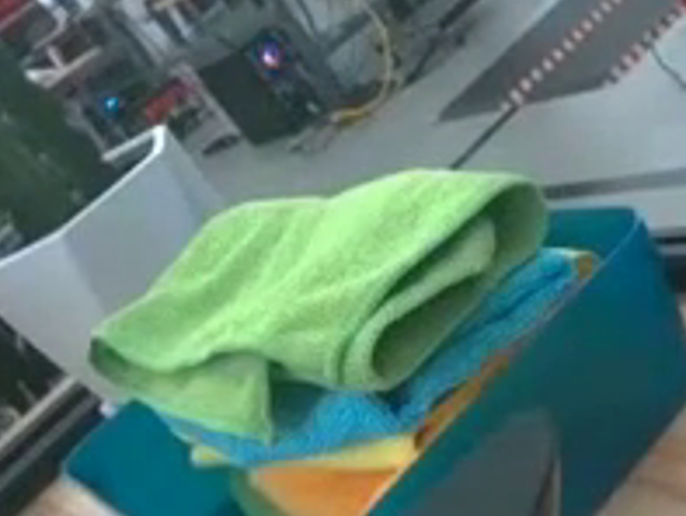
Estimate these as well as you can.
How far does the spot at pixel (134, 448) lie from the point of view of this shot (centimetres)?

Maybe 54.6 centimetres.

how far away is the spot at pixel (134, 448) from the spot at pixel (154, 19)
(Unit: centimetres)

roughly 457.0 centimetres

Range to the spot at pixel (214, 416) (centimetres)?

40.8 centimetres from the camera.

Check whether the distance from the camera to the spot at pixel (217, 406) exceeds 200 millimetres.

yes

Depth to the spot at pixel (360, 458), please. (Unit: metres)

The depth is 0.373 metres.

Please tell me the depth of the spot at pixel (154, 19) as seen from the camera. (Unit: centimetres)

I'd estimate 493.5 centimetres.

